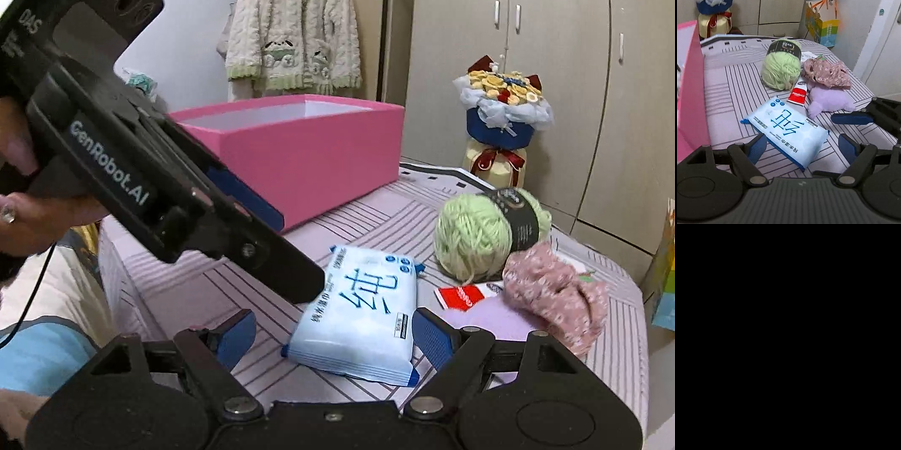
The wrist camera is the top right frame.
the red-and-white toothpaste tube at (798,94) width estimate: 3.0 centimetres
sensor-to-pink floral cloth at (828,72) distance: 26.8 centimetres
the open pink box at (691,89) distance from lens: 15.3 centimetres
